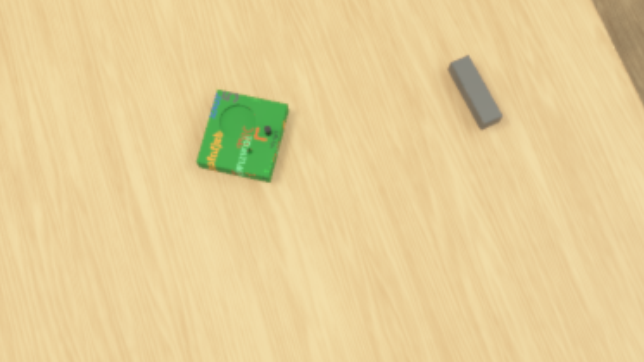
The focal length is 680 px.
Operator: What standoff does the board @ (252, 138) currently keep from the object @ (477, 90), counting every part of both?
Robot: 0.14 meters
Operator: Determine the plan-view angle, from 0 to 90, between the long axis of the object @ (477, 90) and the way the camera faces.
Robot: 20°
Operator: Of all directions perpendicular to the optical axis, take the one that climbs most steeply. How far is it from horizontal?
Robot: 17°
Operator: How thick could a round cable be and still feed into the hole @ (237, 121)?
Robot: 0.03 meters
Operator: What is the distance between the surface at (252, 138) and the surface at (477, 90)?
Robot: 0.18 meters
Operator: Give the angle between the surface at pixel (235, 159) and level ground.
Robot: 1°
